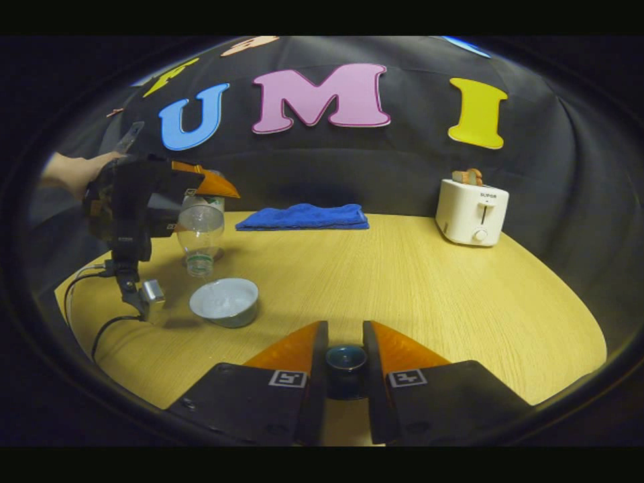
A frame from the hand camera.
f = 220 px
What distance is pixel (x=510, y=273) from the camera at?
0.283 metres
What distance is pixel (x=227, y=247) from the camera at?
0.469 metres
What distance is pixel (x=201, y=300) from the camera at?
0.231 metres
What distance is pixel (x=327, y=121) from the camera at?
0.494 metres
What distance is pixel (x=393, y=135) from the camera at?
0.480 metres
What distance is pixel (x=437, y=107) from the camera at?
0.399 metres
